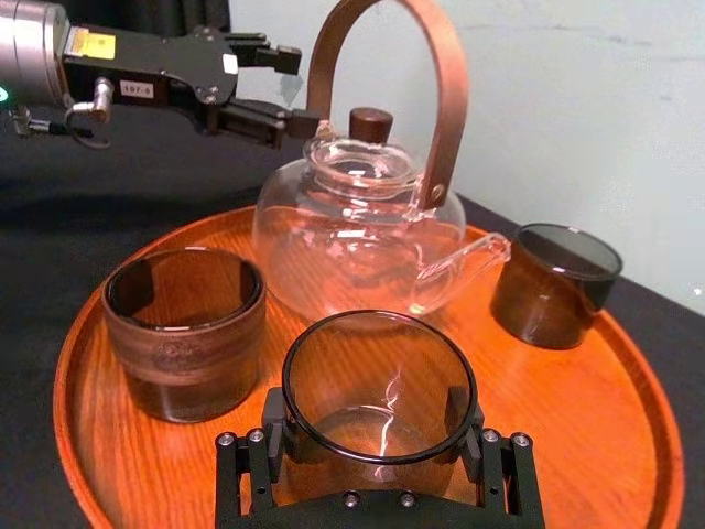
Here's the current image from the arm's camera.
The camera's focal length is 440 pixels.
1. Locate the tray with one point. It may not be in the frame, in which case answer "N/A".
<78, 331>
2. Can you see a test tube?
no
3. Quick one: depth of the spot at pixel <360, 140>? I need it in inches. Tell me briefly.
The spot at pixel <360, 140> sits 10 inches from the camera.
